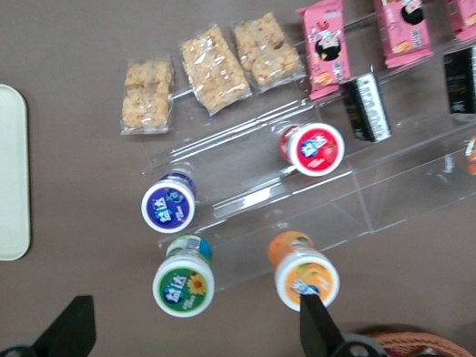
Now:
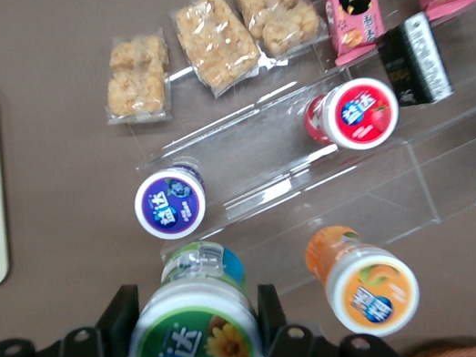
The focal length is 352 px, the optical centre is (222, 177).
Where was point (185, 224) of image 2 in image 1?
[178, 222]
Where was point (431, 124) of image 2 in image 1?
[388, 149]
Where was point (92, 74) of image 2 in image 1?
[109, 88]
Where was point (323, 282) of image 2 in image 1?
[274, 272]
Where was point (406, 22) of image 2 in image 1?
[359, 79]
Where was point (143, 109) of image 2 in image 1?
[150, 124]
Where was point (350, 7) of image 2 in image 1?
[324, 54]
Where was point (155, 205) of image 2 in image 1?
[156, 207]
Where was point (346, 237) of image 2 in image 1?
[297, 240]
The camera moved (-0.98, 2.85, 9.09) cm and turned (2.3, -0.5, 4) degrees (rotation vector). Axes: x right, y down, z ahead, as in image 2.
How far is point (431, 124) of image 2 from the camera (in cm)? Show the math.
In image 1: (388, 149)
Lens distortion: small
Corrected for the turn = (388, 149) rotated by (-2.3, 0.5, -4) degrees = (389, 151)
Shift in x = 389 − 431 = -42 px
Pixels from centre = 389 − 222 = 167 px
Depth = (focal length × move right − pixels from centre × move ahead) ÷ shift = (352 × (-0.98) − 167 × 9.09) ÷ (-42) = (-344.96 − 1518.03) ÷ (-42) = -1862.99 ÷ (-42) = 44.4 cm
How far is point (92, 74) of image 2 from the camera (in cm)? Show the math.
In image 1: (109, 88)
Lens distortion: small
Corrected for the turn = (109, 88) rotated by (-2.3, 0.5, -4) degrees = (108, 111)
Shift in y = 111 − 74 = 37 px
Pixels from centre = 111 − 177 = -66 px
Depth = (focal length × move down − pixels from centre × move ahead) ÷ shift = (352 × 2.85 − (-66) × 9.09) ÷ 37 = (1003.2 − (-599.94)) ÷ 37 = 1603.14 ÷ 37 = 43.3 cm
